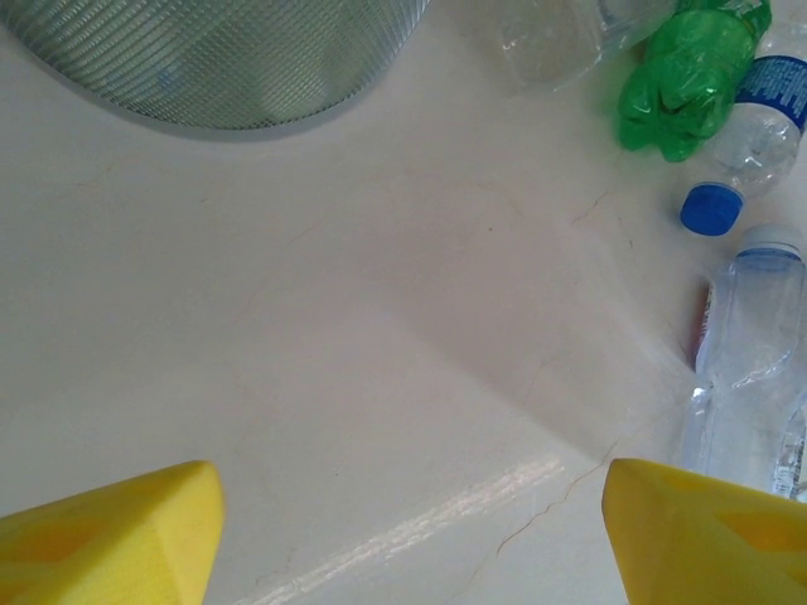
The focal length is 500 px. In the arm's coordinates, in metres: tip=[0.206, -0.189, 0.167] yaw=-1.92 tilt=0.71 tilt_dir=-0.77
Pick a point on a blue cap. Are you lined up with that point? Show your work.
Blue cap: pixel (713, 204)
Where the gripper would land if lowered straight down: (305, 431)
Gap right in the picture ≈ 0.231 m
Gap up in the picture ≈ 0.126 m
Picture right, in the arm's axes = (cos(yaw), sin(yaw)) = (cos(-1.92), sin(-1.92)) = (-0.342, -0.940)
Picture up, in the arm's axes = (-sin(yaw), cos(yaw)) = (0.940, -0.342)
Move = gap right × picture right + gap up × picture up = 0.231 × (-0.342, -0.940) + 0.126 × (0.940, -0.342) = (0.039, -0.260) m
Goal = tip + move = (0.206, -0.189) + (0.039, -0.260) = (0.245, -0.449) m
Length of the move = √(0.039² + (-0.260)²) = 0.263 m
Lined up (within 0.02 m)? 0.263 ≥ 0.02, so no
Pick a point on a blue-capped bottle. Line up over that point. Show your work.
Blue-capped bottle: pixel (749, 158)
Where the gripper would land if lowered straight down: (305, 431)
Gap right in the picture ≈ 0.247 m
Gap up in the picture ≈ 0.152 m
Picture right, in the arm's axes = (cos(yaw), sin(yaw)) = (cos(-1.92), sin(-1.92)) = (-0.342, -0.940)
Picture up, in the arm's axes = (-sin(yaw), cos(yaw)) = (0.940, -0.342)
Move = gap right × picture right + gap up × picture up = 0.247 × (-0.342, -0.940) + 0.152 × (0.940, -0.342) = (0.058, -0.284) m
Goal = tip + move = (0.206, -0.189) + (0.058, -0.284) = (0.264, -0.473) m
Length of the move = √(0.058² + (-0.284)²) = 0.290 m
Lined up before moving (within 0.02 m)? 0.290 ≥ 0.02, so no
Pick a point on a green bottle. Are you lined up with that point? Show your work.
Green bottle: pixel (676, 100)
Where the gripper would land if lowered straight down: (305, 431)
Gap right in the picture ≈ 0.193 m
Gap up in the picture ≈ 0.178 m
Picture right, in the arm's axes = (cos(yaw), sin(yaw)) = (cos(-1.92), sin(-1.92)) = (-0.342, -0.940)
Picture up, in the arm's axes = (-sin(yaw), cos(yaw)) = (0.940, -0.342)
Move = gap right × picture right + gap up × picture up = 0.193 × (-0.342, -0.940) + 0.178 × (0.940, -0.342) = (0.101, -0.242) m
Goal = tip + move = (0.206, -0.189) + (0.101, -0.242) = (0.307, -0.431) m
Length of the move = √(0.101² + (-0.242)²) = 0.262 m
Lined up (within 0.02 m)? 0.262 ≥ 0.02, so no
